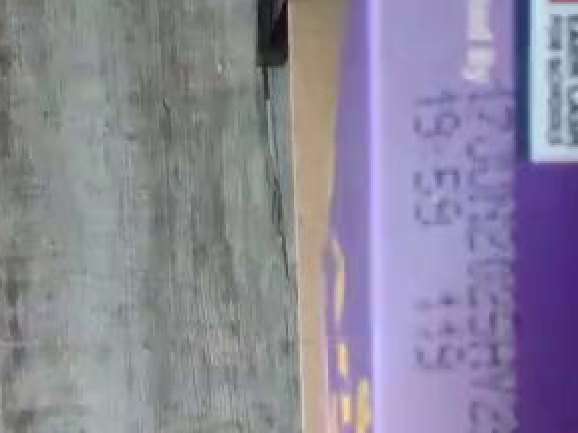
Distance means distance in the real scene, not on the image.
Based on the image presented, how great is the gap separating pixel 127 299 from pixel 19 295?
0.033 meters

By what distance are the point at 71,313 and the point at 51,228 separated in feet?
0.088

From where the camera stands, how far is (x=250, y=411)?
37.4 centimetres

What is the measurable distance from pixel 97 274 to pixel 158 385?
39 millimetres

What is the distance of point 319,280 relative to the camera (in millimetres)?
296

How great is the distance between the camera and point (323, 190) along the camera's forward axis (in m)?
0.302

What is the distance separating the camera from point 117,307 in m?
0.372

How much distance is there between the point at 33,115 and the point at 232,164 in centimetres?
6.3

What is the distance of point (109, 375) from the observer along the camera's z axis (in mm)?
371

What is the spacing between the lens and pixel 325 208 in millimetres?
302

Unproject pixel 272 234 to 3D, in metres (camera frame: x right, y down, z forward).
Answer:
(-0.005, 0.006, 0.377)

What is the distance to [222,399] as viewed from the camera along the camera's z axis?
37.3cm

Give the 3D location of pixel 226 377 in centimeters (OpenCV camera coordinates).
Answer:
(-1.9, 5.0, 37.4)

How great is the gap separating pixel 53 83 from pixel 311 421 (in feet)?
0.454

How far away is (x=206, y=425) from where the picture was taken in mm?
373

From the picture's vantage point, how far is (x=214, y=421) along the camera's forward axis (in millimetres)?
373

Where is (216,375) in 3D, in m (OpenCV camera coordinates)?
(-0.022, 0.049, 0.373)
